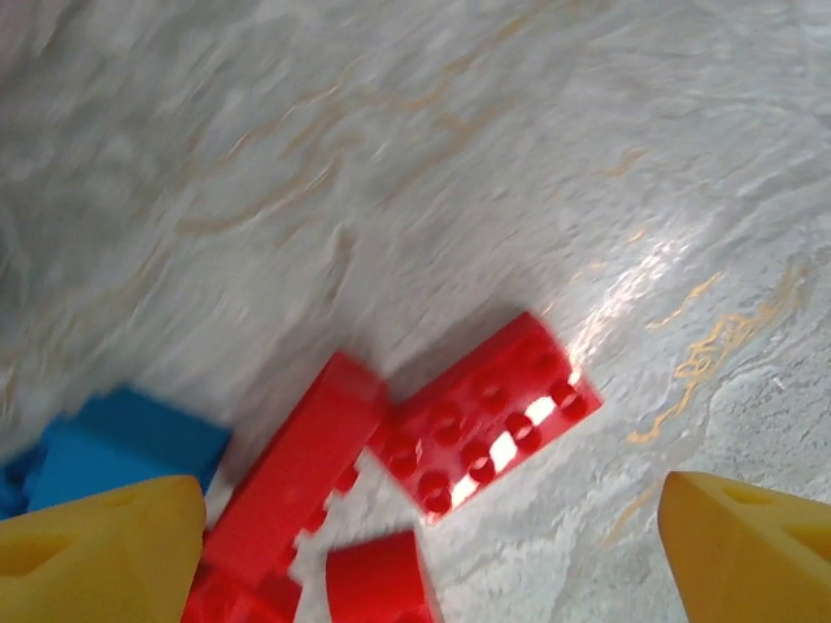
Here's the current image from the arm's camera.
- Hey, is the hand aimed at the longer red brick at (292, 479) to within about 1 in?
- no
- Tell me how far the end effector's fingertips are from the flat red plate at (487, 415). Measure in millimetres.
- 57 mm
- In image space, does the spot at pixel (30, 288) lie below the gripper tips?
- no
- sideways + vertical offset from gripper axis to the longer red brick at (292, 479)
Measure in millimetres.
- left: 37 mm, then down: 28 mm
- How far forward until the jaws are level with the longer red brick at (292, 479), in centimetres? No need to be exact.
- 4 cm
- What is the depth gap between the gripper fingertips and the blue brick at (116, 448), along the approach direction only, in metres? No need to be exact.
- 0.04 m
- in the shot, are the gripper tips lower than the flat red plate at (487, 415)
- yes
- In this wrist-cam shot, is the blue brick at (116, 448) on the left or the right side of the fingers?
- left
